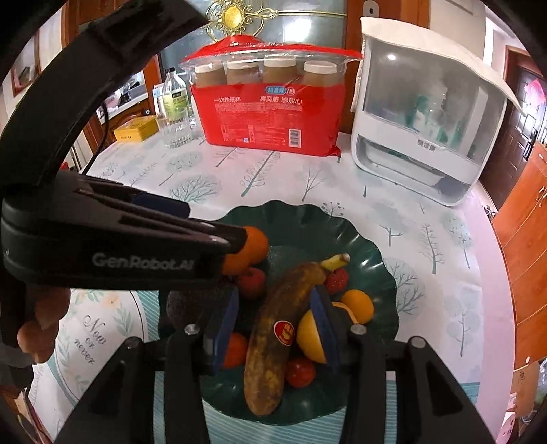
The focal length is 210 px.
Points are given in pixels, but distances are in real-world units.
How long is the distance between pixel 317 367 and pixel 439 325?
16.3 centimetres

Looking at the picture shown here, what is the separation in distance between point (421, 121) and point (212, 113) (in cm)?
37.8

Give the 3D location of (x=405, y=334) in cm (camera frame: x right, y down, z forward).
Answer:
(14.3, 10.9, 17.6)

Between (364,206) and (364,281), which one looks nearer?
(364,281)

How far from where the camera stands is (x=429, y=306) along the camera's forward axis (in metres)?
0.19

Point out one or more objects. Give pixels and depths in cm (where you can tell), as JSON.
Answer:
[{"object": "dark green wavy plate", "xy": [362, 239], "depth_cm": 22.6}, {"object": "white round plate", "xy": [92, 338]}, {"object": "yellow lemon", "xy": [309, 336], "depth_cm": 14.6}, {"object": "brown overripe banana", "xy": [280, 328], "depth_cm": 15.4}]

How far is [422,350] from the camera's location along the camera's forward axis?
60 millimetres

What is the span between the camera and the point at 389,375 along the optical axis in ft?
0.50

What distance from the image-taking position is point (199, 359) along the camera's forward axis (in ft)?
0.22

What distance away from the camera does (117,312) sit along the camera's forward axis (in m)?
0.19

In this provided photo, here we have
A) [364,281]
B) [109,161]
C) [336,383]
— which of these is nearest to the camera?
[336,383]

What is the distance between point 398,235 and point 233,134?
35.4cm

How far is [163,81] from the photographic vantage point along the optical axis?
1.684ft

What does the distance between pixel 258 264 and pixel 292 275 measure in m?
0.06

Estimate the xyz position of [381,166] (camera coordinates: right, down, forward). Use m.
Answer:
(0.199, -0.128, 0.338)

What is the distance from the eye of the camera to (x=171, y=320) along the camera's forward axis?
0.509ft

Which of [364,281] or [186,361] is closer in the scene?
[186,361]

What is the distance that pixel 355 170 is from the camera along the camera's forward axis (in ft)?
1.17
